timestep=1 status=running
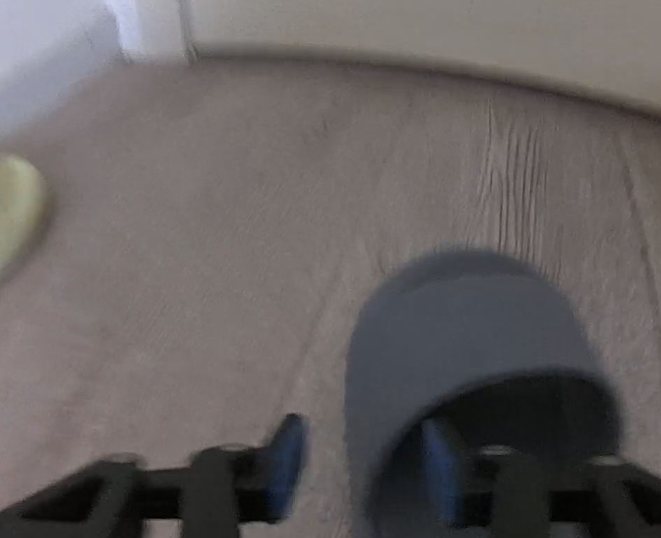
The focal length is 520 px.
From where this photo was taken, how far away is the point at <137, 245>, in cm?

Approx. 32.1 centimeters

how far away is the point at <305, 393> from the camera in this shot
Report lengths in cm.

Approx. 23.9 centimeters

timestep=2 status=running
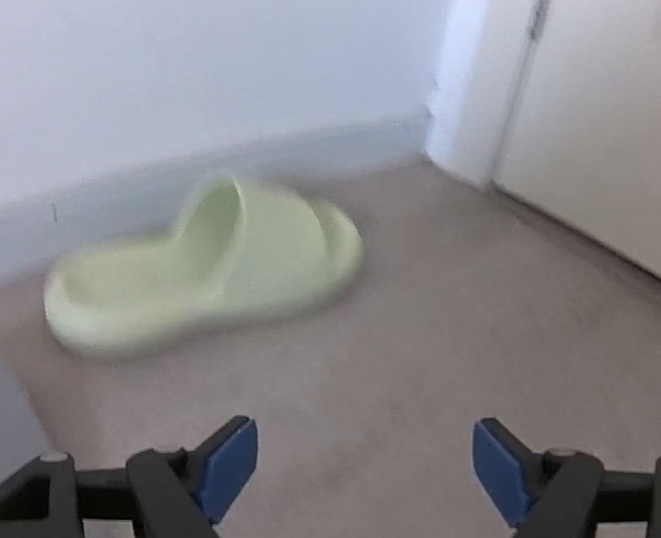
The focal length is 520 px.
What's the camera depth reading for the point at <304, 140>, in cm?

Approx. 53.3 centimeters

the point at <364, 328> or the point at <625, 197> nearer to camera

The point at <364, 328>

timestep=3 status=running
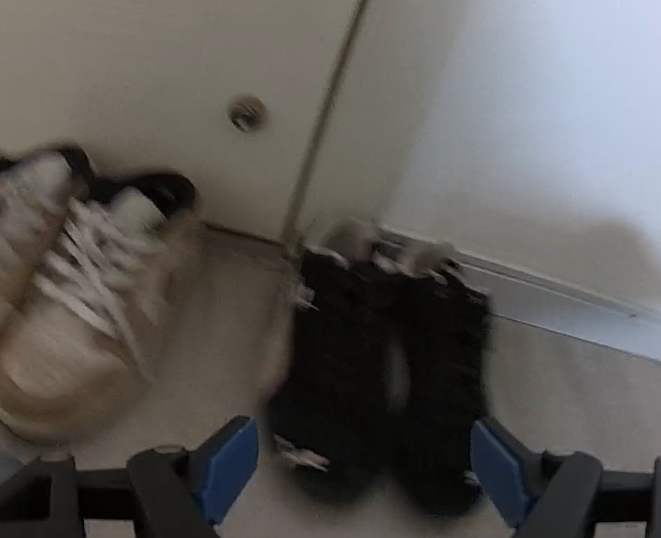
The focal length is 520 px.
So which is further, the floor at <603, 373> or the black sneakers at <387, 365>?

The floor

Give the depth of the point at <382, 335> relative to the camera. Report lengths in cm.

Approx. 37.8 centimeters

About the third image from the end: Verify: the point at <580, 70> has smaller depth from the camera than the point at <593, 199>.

No

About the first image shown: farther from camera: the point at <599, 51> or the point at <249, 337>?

The point at <599, 51>

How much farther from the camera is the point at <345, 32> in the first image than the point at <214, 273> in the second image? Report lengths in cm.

15.5 centimeters

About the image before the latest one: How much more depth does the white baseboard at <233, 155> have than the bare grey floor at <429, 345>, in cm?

Approx. 11.1 centimeters

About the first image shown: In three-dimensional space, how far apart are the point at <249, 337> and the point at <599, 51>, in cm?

Approx. 41.1 centimeters

